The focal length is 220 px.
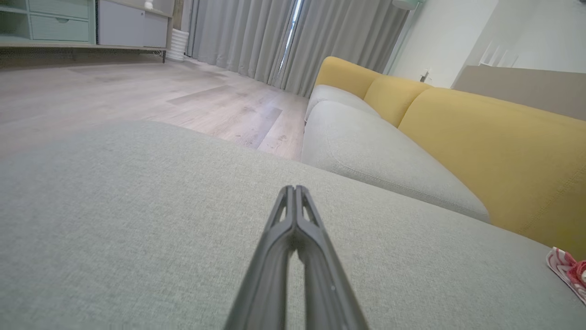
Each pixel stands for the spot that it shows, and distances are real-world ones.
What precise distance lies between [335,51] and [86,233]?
358.9cm

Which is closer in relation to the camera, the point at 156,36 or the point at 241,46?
the point at 156,36

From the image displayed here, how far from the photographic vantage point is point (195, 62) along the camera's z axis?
10.259 feet

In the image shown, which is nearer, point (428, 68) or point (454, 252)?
point (454, 252)

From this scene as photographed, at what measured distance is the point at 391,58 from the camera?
305.4 cm

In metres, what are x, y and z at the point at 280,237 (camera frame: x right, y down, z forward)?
(-0.004, 0.021, 0.075)

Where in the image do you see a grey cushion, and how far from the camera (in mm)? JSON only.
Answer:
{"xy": [115, 220], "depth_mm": 194}

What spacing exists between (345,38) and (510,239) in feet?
11.017

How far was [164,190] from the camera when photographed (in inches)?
9.65

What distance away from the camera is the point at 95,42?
1575 millimetres

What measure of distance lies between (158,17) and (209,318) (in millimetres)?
2821

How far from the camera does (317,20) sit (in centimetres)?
303.4

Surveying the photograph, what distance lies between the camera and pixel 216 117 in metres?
1.540

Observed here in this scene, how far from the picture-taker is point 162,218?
0.691ft

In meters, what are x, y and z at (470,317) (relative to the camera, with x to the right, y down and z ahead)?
(0.179, 0.143, 0.215)

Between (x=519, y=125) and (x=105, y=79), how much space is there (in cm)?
224.8

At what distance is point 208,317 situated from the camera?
0.153 metres

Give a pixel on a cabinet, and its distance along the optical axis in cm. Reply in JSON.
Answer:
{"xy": [59, 23], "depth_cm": 129.4}

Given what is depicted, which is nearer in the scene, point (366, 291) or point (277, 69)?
point (366, 291)
